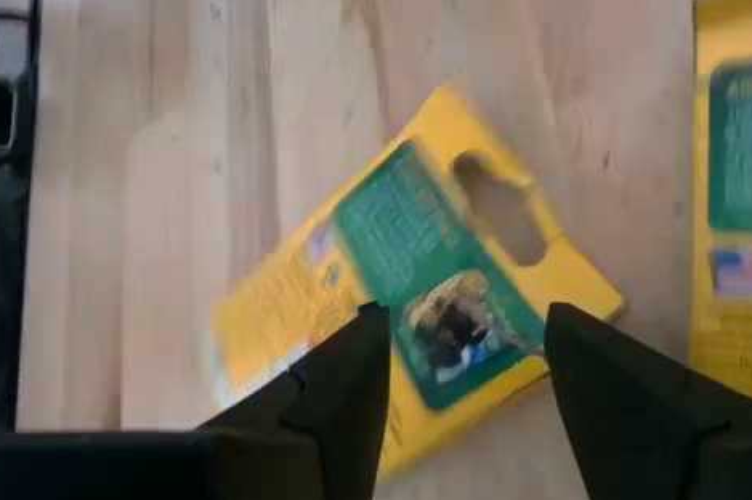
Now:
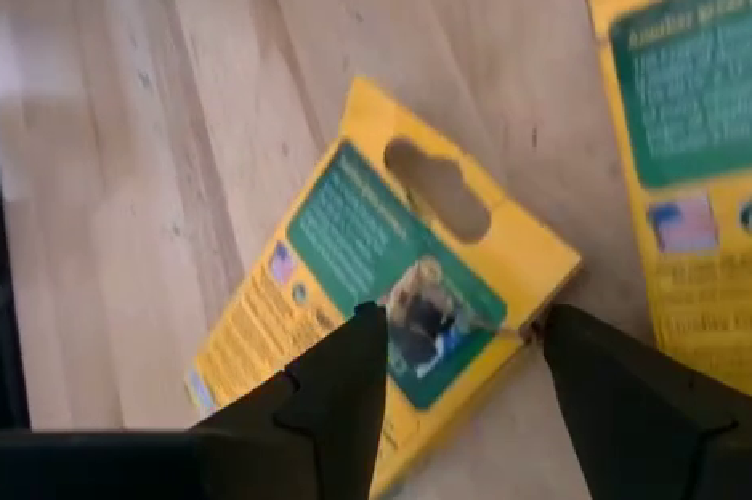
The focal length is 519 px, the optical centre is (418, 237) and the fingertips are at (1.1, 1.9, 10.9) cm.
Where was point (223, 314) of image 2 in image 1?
[249, 277]
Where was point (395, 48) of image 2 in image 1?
[484, 43]
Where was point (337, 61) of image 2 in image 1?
[421, 41]
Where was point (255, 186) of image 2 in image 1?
[310, 142]
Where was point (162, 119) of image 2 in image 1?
[225, 55]
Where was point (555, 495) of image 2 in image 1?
out of view
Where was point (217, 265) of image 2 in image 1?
[253, 214]
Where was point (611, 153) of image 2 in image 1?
[683, 190]
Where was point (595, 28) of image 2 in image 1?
[697, 71]
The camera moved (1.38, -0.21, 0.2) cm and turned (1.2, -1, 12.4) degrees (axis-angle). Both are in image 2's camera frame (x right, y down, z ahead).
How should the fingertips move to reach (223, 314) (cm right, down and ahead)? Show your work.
Match in image 1: (249, 277)
Lens distortion: small
Without the rotation = (249, 277) rotated by (-1.2, 1, -12.4) degrees = (272, 322)
Shift in x = 272 - 223 = 49 px
Pixels from centre = 272 - 418 = -146 px
Depth = (focal length * move right - pixels from centre * move ahead) / shift = (519 * 1.38 - (-146) * 0.2) / 49 = (716.22 - (-29.2)) / 49 = 745.42 / 49 = 15.2 cm
Right of the camera = (x - centre x) * depth / focal length = (223 - 418) * 15.2 / 519 = -5.7 cm
Down from the camera = (y - centre y) * depth / focal length = (314 - 237) * 15.2 / 519 = 2.3 cm
From the fingertips = (right, down, depth) - fingertips = (-5.7, 2.3, 15.2) - (1.1, 1.9, 10.9) = (-6.8, 0.4, 4.3) cm
Between the fingers? no
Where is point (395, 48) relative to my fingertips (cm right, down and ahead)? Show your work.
Match in image 1: (484, 43)
Lens distortion: small
Without the rotation = (484, 43) rotated by (-1.2, 1, -12.4) degrees = (451, 44)
Shift in x = 451 - 395 = 56 px
Pixels from centre = 451 - 418 = 33 px
Depth = (focal length * move right - pixels from centre * move ahead) / shift = (519 * 1.38 - 33 * 0.2) / 56 = (716.22 - 6.6) / 56 = 709.62 / 56 = 12.7 cm
Right of the camera = (x - centre x) * depth / focal length = (395 - 418) * 12.7 / 519 = -0.6 cm
Down from the camera = (y - centre y) * depth / focal length = (48 - 237) * 12.7 / 519 = -4.6 cm
From the fingertips = (right, down, depth) - fingertips = (-0.6, -4.6, 12.7) - (1.1, 1.9, 10.9) = (-1.7, -6.5, 1.8) cm
Between the fingers? no
